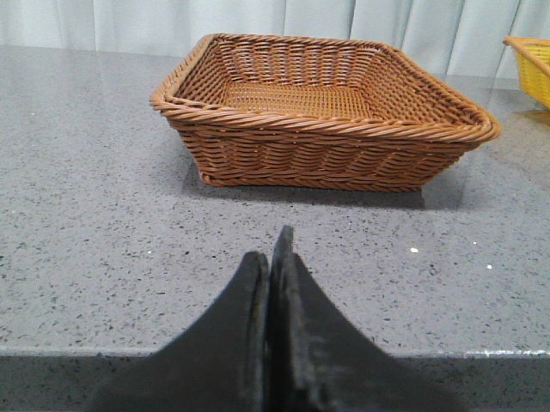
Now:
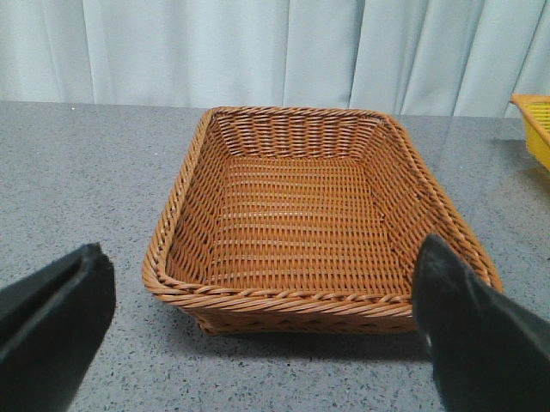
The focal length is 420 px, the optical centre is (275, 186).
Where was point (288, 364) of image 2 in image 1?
[291, 206]
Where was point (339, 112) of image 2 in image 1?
[338, 42]
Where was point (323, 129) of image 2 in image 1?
[322, 58]
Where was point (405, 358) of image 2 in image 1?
[405, 207]
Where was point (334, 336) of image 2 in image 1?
[336, 191]
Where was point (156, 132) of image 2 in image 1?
[157, 70]
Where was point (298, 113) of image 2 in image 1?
[298, 41]
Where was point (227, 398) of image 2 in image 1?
[231, 222]
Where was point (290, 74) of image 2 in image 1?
[290, 25]
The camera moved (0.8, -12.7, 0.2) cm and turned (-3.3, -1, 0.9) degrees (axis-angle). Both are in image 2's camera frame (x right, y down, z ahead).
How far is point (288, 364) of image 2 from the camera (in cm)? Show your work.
Same point in image 1: (291, 206)
Lens distortion: small
Corrected for the turn = (291, 206) rotated by (3.3, 1, -0.9) degrees = (298, 181)
Shift in y = 181 - 364 = -183 px
Pixels from centre = 181 - 186 = -5 px
Depth = (focal length · move down - pixels from centre · move ahead) / shift = (420 · (-12.7) - (-5) · 0.2) / (-183) = (-5334 - (-1)) / (-183) = -5333 / (-183) = 29.1 cm
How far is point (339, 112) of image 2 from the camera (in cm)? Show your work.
Same point in image 1: (338, 42)
Lens distortion: small
Corrected for the turn = (338, 42) rotated by (3.3, 1, -0.9) degrees = (344, 13)
Shift in y = 13 - 112 = -99 px
Pixels from centre = 13 - 186 = -173 px
Depth = (focal length · move down - pixels from centre · move ahead) / shift = (420 · (-12.7) - (-173) · 0.2) / (-99) = (-5334 - (-34.6)) / (-99) = -5299.4 / (-99) = 53.5 cm
